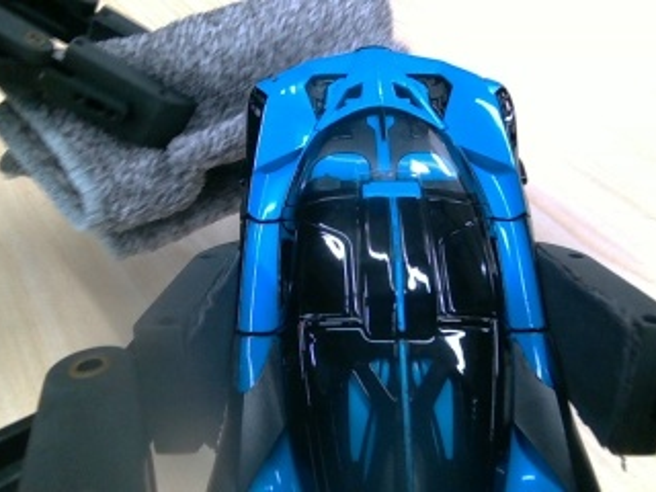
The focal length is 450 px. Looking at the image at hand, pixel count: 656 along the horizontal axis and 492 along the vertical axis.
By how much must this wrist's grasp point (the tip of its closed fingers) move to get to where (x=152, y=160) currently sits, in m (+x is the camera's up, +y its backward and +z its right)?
(0.037, -0.039, -0.072)

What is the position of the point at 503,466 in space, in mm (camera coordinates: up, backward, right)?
(-35, -69, 28)

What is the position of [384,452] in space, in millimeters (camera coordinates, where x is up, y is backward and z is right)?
(-32, -69, 9)

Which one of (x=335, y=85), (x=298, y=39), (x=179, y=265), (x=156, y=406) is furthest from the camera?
(x=179, y=265)

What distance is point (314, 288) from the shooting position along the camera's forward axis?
7.7 cm

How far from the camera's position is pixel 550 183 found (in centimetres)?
22.8

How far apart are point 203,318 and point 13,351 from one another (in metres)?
0.186

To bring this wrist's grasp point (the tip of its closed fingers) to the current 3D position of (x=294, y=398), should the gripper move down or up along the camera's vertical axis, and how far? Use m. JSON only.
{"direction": "down", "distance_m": 0.017}

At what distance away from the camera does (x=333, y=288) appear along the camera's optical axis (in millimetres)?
76

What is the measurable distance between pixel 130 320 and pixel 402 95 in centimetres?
16.9

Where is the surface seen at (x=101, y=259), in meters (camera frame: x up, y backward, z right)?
(-0.007, -0.227, -0.113)

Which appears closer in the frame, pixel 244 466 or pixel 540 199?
pixel 244 466

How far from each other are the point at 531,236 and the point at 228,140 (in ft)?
0.350

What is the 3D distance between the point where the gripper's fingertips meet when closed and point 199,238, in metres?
0.141

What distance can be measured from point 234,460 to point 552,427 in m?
0.051

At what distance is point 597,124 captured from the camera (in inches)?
9.71

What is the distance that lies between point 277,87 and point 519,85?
224 mm

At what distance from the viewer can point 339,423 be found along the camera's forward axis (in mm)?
72

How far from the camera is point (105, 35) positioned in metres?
0.159

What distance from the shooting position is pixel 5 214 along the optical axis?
247 mm

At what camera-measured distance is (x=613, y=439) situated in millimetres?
68

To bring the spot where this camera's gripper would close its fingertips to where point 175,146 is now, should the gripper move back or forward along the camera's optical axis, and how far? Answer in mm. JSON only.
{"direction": "forward", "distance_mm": 40}

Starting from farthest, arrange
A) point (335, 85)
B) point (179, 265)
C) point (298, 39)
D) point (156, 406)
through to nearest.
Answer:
point (179, 265) → point (298, 39) → point (335, 85) → point (156, 406)

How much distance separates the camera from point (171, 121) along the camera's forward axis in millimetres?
148

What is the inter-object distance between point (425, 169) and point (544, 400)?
4.6 centimetres

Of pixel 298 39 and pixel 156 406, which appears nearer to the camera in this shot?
pixel 156 406

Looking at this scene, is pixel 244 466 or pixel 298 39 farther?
pixel 298 39
